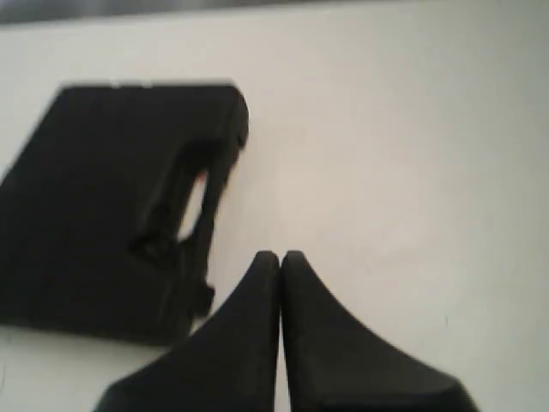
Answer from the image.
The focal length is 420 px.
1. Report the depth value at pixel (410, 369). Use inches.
About 2.4 inches.
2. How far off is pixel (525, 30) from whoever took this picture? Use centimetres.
About 50.8 centimetres.
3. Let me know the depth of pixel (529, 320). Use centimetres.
About 32.8 centimetres.
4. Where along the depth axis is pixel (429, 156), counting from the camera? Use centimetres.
About 42.6 centimetres.
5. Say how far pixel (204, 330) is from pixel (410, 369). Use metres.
About 0.035 metres.
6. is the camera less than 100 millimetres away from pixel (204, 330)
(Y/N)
Y.
